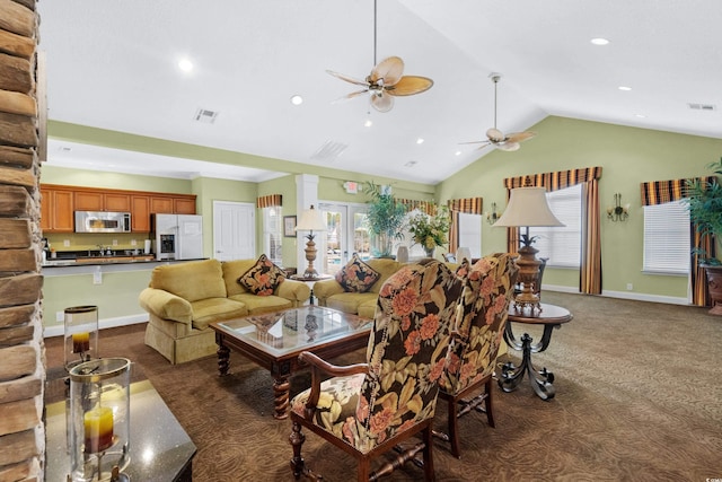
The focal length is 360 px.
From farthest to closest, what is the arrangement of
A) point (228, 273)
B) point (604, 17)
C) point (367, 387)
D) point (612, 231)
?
point (612, 231) → point (228, 273) → point (604, 17) → point (367, 387)

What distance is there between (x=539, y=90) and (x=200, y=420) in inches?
249

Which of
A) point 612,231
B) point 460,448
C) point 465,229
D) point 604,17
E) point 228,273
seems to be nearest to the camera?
point 460,448

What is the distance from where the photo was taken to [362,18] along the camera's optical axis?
3.89 m

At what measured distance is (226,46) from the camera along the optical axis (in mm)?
3768

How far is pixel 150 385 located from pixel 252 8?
11.0 feet

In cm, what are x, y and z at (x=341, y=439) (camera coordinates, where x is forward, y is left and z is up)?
(163, 9, -90)

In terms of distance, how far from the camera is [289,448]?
219cm

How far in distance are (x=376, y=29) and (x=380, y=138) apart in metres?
2.53

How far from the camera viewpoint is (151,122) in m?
4.66

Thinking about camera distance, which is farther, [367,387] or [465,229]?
[465,229]

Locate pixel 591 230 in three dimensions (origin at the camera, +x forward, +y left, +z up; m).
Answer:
(7.07, -4.52, 0.20)

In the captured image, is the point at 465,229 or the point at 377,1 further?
the point at 465,229

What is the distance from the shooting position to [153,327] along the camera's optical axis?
12.7 feet

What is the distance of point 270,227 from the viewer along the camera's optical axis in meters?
8.25

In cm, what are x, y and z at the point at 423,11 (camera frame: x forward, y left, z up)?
(387, -67, 246)

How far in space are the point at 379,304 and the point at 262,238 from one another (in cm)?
744

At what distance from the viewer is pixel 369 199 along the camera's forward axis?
805 centimetres

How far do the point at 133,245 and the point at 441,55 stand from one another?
7.03 meters

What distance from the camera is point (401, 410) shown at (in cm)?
161

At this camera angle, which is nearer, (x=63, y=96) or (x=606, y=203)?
(x=63, y=96)

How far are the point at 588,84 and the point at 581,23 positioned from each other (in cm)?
184

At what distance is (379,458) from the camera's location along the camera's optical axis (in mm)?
2070
